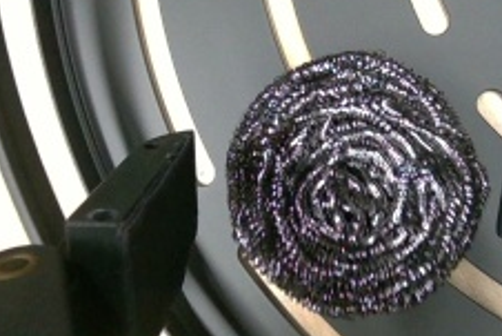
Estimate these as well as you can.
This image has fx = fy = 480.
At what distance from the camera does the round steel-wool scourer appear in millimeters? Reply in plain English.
About 102 millimetres.
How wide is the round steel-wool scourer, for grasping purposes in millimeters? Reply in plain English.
56 millimetres
